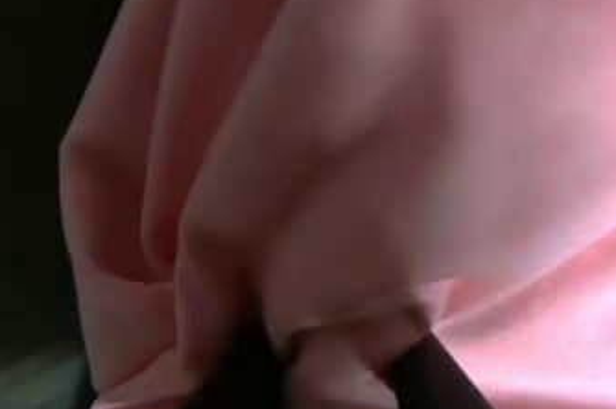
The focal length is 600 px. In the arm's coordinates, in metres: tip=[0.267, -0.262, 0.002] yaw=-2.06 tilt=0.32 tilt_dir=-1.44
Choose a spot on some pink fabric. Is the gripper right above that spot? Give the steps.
Pink fabric: pixel (495, 107)
Spot straight below the gripper: (318, 355)
Gap right in the picture ~ 0.024 m
Gap up in the picture ~ 0.041 m
Picture right, in the arm's axes = (cos(yaw), sin(yaw)) = (cos(-2.06), sin(-2.06)) = (-0.470, -0.883)
Picture up, in the arm's axes = (-sin(yaw), cos(yaw)) = (0.883, -0.470)
Move = gap right * picture right + gap up * picture up = 0.024 * (-0.470, -0.883) + 0.041 * (0.883, -0.470) = (0.025, -0.040) m
Goal = tip + move = (0.267, -0.262) + (0.025, -0.040) = (0.292, -0.302) m
Length of the move = sqrt(0.025**2 + (-0.040)**2) = 0.047 m
Lined up (within 0.02 m)? 0.047 >= 0.02, so no
